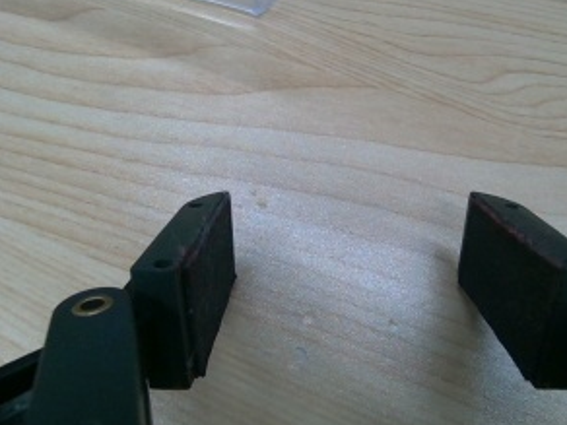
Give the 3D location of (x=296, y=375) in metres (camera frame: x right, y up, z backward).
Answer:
(0.003, -0.037, -0.095)

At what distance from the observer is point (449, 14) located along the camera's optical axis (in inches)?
5.97

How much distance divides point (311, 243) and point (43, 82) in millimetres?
107

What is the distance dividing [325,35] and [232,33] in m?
0.034

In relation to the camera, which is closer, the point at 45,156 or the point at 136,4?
the point at 45,156

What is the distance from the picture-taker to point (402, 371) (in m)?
0.094

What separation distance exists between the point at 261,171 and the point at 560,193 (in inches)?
3.36

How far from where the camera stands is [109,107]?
0.448ft

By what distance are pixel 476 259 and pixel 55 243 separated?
0.105 meters

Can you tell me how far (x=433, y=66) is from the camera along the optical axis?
139 millimetres

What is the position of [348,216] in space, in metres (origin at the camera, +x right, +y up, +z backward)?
(0.018, -0.001, -0.113)

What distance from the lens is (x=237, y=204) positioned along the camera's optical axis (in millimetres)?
117

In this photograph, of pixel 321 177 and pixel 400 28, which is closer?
pixel 321 177

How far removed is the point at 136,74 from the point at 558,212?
0.450 ft

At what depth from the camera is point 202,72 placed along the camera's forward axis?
0.467ft

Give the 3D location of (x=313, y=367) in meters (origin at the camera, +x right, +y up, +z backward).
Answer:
(0.007, -0.035, -0.095)

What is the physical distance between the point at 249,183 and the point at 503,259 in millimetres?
70

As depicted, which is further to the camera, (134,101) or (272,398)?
(134,101)

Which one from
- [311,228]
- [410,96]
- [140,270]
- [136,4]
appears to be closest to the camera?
[140,270]

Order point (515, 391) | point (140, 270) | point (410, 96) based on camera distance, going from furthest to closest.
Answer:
point (410, 96)
point (515, 391)
point (140, 270)

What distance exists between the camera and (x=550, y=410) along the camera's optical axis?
0.288 feet

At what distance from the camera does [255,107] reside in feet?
0.438

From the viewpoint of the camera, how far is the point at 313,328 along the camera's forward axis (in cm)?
10.0
